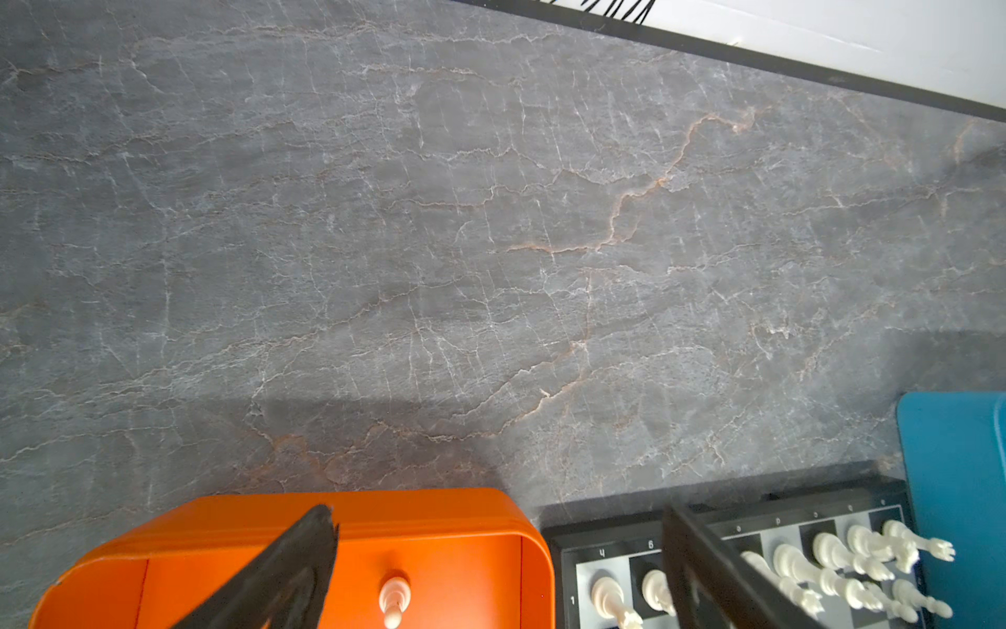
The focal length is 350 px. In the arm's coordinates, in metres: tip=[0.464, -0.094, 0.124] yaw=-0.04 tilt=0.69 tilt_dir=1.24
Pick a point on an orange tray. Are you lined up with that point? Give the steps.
Orange tray: pixel (483, 573)
Spot straight below the gripper: (450, 453)
Offset right in the picture ≈ 0.019 m
Offset up in the picture ≈ -0.059 m
Picture right, in the arm's axes = (cos(yaw), sin(yaw)) = (cos(-0.04), sin(-0.04)) = (0.999, -0.040)
Picture up, in the arm's axes = (-sin(yaw), cos(yaw)) = (0.040, 0.999)
Move = offset right × picture right + offset up × picture up = 0.019 × (0.999, -0.040) + (-0.059) × (0.040, 0.999) = (0.017, -0.060) m
Goal = tip + move = (0.464, -0.094) + (0.017, -0.060) = (0.481, -0.154) m
Length of the move = √(0.017² + (-0.060)²) = 0.062 m
Lined up (within 0.02 m)? 0.062 ≥ 0.02, so no
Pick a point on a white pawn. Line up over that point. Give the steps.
White pawn: pixel (836, 557)
Spot straight below the gripper: (450, 453)
Offset right in the picture ≈ 0.241 m
Offset up in the picture ≈ -0.063 m
Picture right, in the arm's axes = (cos(yaw), sin(yaw)) = (cos(-0.04), sin(-0.04)) = (0.999, -0.040)
Picture up, in the arm's axes = (-sin(yaw), cos(yaw)) = (0.040, 0.999)
Move = offset right × picture right + offset up × picture up = 0.241 × (0.999, -0.040) + (-0.063) × (0.040, 0.999) = (0.238, -0.073) m
Goal = tip + move = (0.464, -0.094) + (0.238, -0.073) = (0.702, -0.167) m
Length of the move = √(0.238² + (-0.073)²) = 0.249 m
Lined up before moving (within 0.02 m)? 0.249 ≥ 0.02, so no
